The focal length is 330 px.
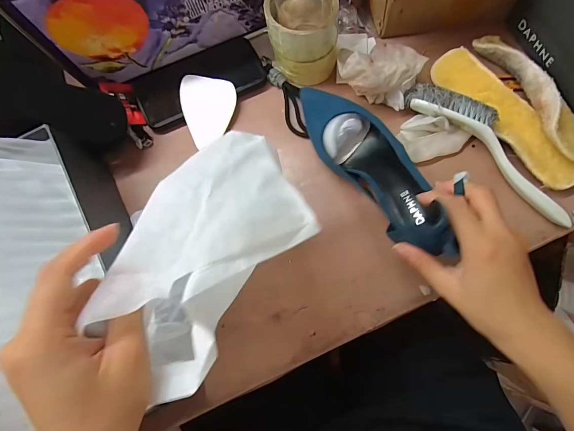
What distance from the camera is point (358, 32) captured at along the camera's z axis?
0.47 meters

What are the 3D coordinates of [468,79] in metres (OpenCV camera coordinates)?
(0.233, -0.173, 0.402)

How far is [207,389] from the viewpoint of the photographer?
355mm

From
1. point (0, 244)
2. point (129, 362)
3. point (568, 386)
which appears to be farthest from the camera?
point (0, 244)

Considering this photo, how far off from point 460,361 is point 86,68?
1.954 feet

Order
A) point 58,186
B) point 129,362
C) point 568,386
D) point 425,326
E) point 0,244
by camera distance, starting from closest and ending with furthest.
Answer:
point 129,362
point 568,386
point 0,244
point 58,186
point 425,326

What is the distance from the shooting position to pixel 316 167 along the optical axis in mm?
424

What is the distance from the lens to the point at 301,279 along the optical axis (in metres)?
0.37

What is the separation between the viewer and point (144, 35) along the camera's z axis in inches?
16.40

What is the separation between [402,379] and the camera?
0.41 metres

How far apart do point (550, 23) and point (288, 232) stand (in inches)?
16.93

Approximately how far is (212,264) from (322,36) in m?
0.31

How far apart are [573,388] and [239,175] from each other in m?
0.28

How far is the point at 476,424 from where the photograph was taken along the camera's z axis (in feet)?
1.22

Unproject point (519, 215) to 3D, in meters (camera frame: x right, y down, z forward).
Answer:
(0.278, 0.000, 0.371)

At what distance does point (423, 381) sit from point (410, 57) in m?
0.40

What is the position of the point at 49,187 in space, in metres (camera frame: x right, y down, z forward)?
(-0.236, -0.027, 0.359)

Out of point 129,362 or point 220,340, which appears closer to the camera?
point 129,362

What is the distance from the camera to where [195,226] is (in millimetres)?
199

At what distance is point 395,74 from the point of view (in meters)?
0.37

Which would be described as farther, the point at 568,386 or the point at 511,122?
the point at 511,122

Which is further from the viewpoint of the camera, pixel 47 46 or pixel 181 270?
pixel 47 46

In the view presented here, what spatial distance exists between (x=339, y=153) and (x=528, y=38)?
0.30 meters
